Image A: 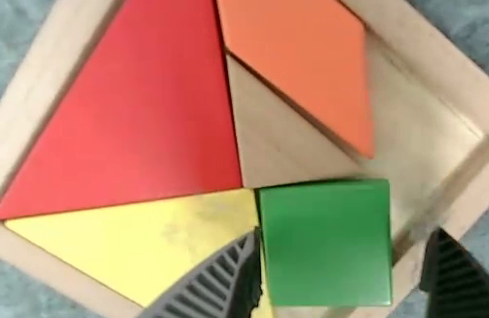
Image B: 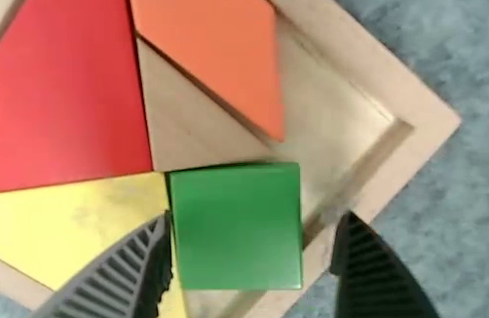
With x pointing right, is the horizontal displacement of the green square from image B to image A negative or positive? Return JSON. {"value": "positive"}
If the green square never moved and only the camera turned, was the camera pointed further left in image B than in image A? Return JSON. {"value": "no"}
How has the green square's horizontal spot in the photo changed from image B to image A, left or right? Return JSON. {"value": "right"}
